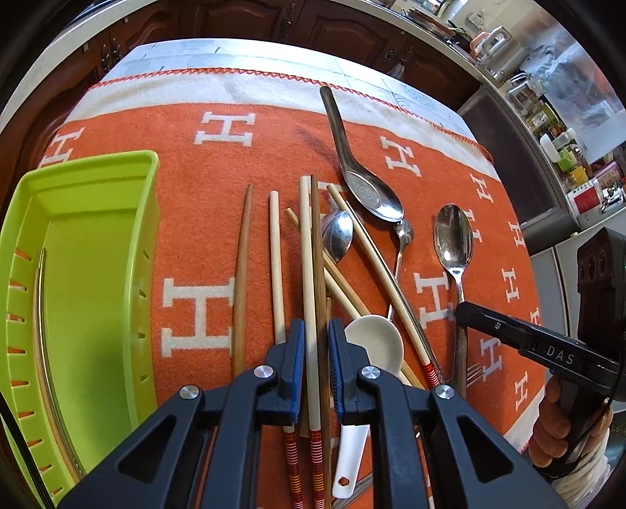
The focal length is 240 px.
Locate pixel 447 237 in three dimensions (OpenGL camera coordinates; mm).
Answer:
(123, 26, -193)

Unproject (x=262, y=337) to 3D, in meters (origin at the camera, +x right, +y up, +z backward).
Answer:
(-0.027, -0.040, -0.129)

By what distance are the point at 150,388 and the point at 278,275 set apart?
0.318ft

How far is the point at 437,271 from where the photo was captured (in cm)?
19.0

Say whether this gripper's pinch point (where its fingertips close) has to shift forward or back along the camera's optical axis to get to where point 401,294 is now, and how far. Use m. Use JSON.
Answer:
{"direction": "forward", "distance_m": 0.028}

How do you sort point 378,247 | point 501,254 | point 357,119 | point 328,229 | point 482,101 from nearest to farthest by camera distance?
point 328,229, point 378,247, point 357,119, point 501,254, point 482,101

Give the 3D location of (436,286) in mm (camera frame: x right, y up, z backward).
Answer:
(105, -16, -184)

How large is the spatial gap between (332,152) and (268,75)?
5.35 inches

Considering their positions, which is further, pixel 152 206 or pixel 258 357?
pixel 258 357

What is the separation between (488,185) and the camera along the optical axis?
298 mm

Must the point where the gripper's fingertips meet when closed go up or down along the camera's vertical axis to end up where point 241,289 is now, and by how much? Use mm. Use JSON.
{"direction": "up", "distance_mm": 22}

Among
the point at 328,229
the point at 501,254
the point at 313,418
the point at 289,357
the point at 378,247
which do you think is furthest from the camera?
the point at 501,254

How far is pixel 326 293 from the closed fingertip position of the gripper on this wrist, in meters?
0.024

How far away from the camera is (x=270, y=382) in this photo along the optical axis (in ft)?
0.245

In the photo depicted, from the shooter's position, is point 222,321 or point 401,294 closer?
point 222,321

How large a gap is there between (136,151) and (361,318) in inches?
5.90

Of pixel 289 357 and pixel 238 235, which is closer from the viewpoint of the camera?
pixel 289 357

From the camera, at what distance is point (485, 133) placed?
62.6 centimetres

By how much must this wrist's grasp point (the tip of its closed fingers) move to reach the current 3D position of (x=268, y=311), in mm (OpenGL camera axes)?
(-24, 9, -4)

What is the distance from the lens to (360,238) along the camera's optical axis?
6.39 inches

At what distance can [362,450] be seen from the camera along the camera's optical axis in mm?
114

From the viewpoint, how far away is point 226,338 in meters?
0.122

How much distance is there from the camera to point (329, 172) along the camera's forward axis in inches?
7.16

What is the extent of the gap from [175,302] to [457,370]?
0.685 ft

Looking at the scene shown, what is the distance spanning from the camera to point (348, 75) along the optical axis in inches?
10.59

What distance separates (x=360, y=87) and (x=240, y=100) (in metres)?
0.188

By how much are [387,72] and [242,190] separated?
86.0 cm
